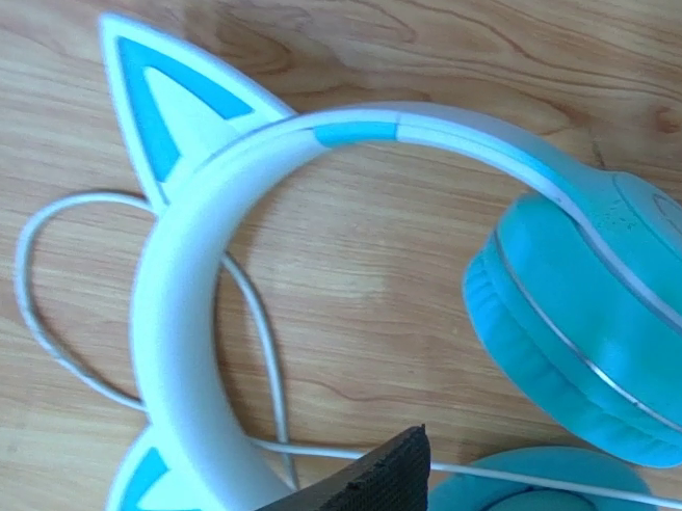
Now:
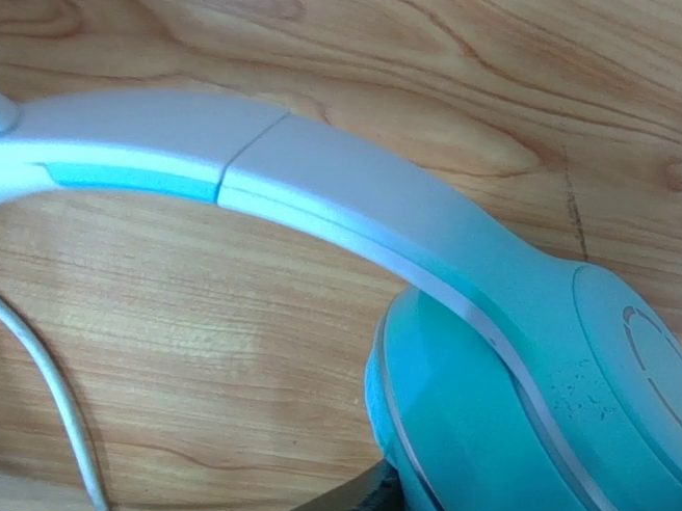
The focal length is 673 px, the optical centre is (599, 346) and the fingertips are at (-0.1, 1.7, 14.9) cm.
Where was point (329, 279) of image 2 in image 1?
[434, 226]
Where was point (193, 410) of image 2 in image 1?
[341, 346]
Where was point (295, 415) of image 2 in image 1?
[412, 347]
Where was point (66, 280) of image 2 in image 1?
[266, 241]
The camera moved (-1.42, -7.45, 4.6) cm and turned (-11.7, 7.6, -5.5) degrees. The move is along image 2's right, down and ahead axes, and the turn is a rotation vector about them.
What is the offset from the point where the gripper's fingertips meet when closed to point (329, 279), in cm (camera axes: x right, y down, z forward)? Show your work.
Match in image 1: (434, 226)
Lens distortion: small
Corrected for the turn = (434, 226) rotated by (11.7, -7.6, 5.5) degrees = (342, 46)
Disparity in y = 46 − 279 = -233 px
Pixels from centre = 46 − 346 = -300 px
Depth = (focal length × move down − pixels from centre × move ahead) / disparity = (673 × (-7.45) − (-300) × 4.6) / (-233) = (-5013.85 − (-1380)) / (-233) = -3633.85 / (-233) = 15.6 cm
Right of the camera = (x − centre x) × depth / focal length = (329 − 599) × 15.6 / 673 = -6.3 cm
Down from the camera = (y − centre y) × depth / focal length = (279 − 346) × 15.6 / 673 = -1.6 cm
From the fingertips = (right, down, depth) − fingertips = (-6.3, -1.6, 15.6) − (-0.1, 1.7, 14.9) = (-6.2, -3.3, 0.7) cm
If I closed now, would that point be between the fingertips? no
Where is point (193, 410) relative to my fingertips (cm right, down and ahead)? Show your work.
Match in image 1: (341, 346)
Lens distortion: small
Corrected for the turn = (341, 346) rotated by (11.7, -7.6, 5.5) degrees = (232, 170)
Disparity in y = 170 − 410 = -240 px
Pixels from centre = 170 − 346 = -176 px
Depth = (focal length × move down − pixels from centre × move ahead) / disparity = (673 × (-7.45) − (-176) × 4.6) / (-240) = (-5013.85 − (-809.6)) / (-240) = -4204.25 / (-240) = 17.5 cm
Right of the camera = (x − centre x) × depth / focal length = (193 − 599) × 17.5 / 673 = -10.6 cm
Down from the camera = (y − centre y) × depth / focal length = (410 − 346) × 17.5 / 673 = 1.7 cm
From the fingertips = (right, down, depth) − fingertips = (-10.6, 1.7, 17.5) − (-0.1, 1.7, 14.9) = (-10.5, 0.0, 2.6) cm
If I closed now, would that point be between the fingertips? no
